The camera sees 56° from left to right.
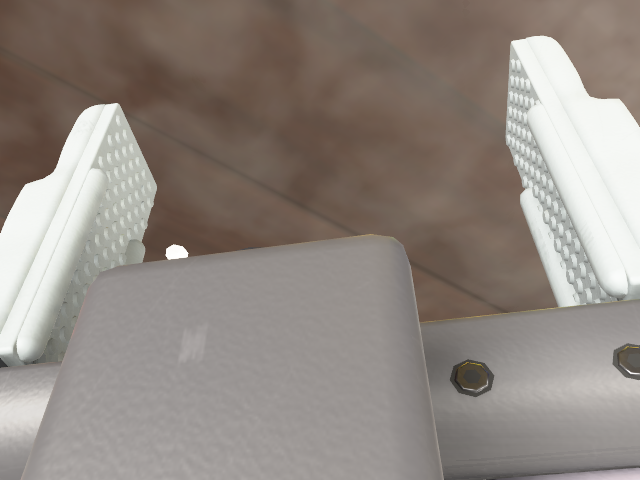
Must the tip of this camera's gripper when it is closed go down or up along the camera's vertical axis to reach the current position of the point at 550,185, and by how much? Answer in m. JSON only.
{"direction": "down", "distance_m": 0.020}

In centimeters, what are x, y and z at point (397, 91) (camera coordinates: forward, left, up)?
(25.3, -3.2, 6.2)

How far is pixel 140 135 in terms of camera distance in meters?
0.268

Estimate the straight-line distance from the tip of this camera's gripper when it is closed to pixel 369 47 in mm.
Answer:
98

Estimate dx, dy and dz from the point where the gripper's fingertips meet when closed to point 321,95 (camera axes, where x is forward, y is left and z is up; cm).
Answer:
(9.9, -0.1, 3.0)

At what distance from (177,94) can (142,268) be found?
0.210 meters

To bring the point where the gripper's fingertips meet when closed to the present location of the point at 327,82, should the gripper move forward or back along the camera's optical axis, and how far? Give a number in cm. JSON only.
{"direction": "forward", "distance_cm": 9.5}

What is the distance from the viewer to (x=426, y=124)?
0.869ft

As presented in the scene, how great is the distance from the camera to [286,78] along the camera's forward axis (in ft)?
0.816

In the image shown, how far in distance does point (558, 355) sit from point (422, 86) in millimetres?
199

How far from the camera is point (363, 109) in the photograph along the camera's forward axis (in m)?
0.259

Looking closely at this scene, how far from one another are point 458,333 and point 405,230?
0.782 ft

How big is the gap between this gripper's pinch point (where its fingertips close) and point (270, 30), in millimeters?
96

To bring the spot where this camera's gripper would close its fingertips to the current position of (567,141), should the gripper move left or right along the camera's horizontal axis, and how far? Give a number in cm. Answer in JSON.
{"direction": "right", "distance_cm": 4.6}

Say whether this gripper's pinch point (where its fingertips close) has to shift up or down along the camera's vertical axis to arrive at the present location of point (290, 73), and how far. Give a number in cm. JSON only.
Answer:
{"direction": "up", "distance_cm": 3.7}

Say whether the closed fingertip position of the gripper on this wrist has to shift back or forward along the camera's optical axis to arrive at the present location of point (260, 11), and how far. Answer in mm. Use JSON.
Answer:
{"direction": "forward", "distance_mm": 74}

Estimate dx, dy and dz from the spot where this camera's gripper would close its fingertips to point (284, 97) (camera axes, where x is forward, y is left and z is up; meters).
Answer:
(0.100, 0.014, 0.029)

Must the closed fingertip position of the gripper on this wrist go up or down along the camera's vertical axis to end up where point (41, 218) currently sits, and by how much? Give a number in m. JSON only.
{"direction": "down", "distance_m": 0.026}

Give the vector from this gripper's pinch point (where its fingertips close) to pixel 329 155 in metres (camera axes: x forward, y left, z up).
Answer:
(0.121, -0.005, 0.008)

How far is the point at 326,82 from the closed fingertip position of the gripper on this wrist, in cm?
10.1
